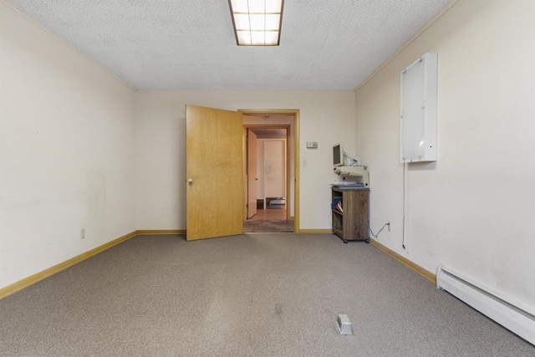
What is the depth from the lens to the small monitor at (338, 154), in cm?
324.6
